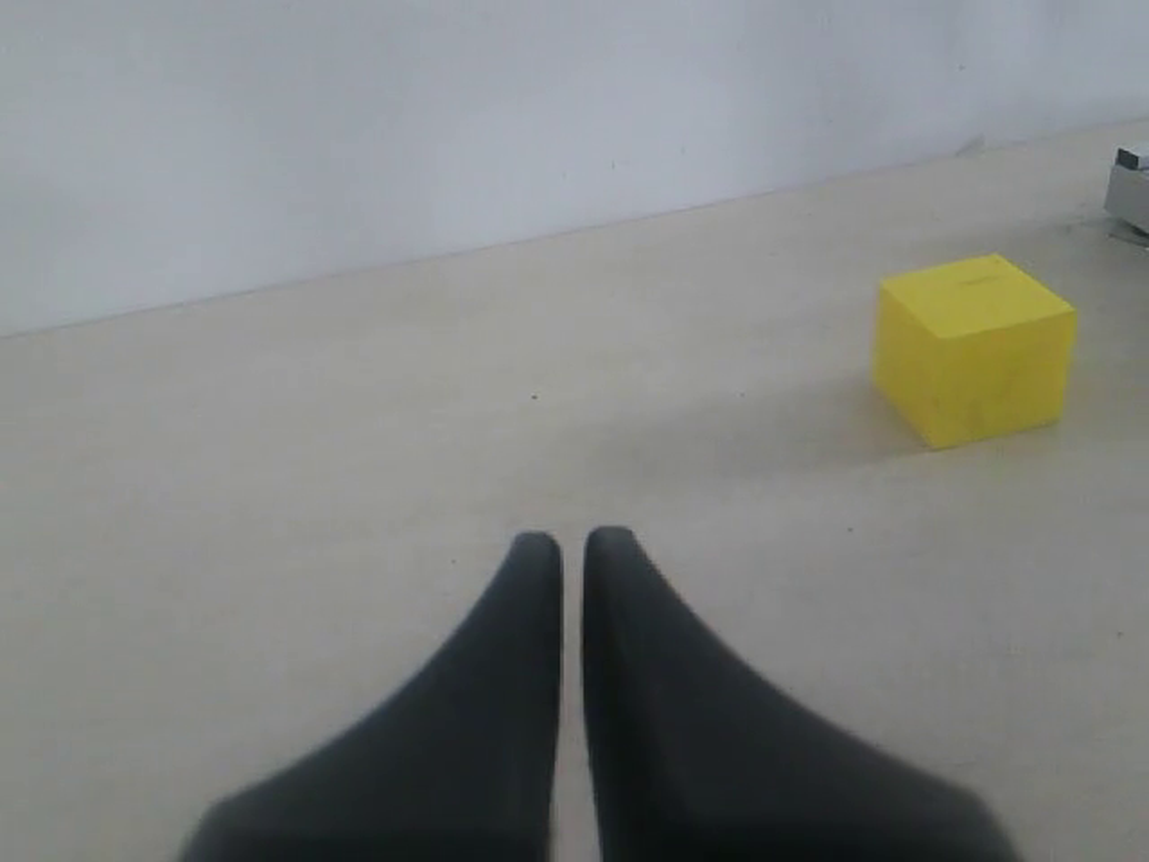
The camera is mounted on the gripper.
the cube at (972, 347) aperture needed (cm)	9.1
estimated depth of the cube at (972, 347) (cm)	36.6
the cutter at (1133, 182) camera depth (cm)	52.9
